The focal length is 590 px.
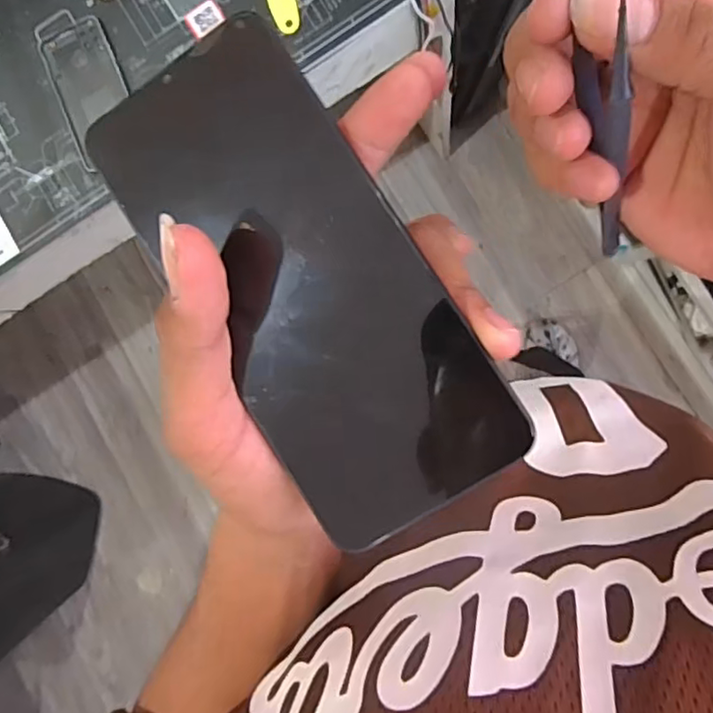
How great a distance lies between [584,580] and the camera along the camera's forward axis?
224 mm

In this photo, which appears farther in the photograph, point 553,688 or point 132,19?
point 132,19

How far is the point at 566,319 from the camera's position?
4.351ft

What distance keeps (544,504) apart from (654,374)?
3.886 feet

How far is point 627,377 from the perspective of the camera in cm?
132.7

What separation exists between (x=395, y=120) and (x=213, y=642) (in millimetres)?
243

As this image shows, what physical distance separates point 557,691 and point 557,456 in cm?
13.7

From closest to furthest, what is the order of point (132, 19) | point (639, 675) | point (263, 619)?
1. point (639, 675)
2. point (263, 619)
3. point (132, 19)

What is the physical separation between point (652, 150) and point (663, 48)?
0.065 m

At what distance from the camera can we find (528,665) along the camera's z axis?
0.199 m

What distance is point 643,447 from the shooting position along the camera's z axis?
303mm

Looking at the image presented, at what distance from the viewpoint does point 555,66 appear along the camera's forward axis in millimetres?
147

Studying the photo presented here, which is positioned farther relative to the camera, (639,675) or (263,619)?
(263,619)

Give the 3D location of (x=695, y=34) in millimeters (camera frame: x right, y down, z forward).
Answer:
(84, -79, 131)

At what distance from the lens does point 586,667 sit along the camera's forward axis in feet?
0.638

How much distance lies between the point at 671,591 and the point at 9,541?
1.287 meters

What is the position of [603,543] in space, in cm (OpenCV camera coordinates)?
(9.6, 6.9, 23.7)

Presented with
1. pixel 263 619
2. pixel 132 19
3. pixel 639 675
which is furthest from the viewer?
pixel 132 19

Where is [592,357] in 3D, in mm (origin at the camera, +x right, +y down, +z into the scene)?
(540, -10, 1339)

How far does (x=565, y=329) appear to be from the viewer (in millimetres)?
1323

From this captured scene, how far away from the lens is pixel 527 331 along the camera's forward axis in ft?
4.322

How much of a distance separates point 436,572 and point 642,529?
0.082 m
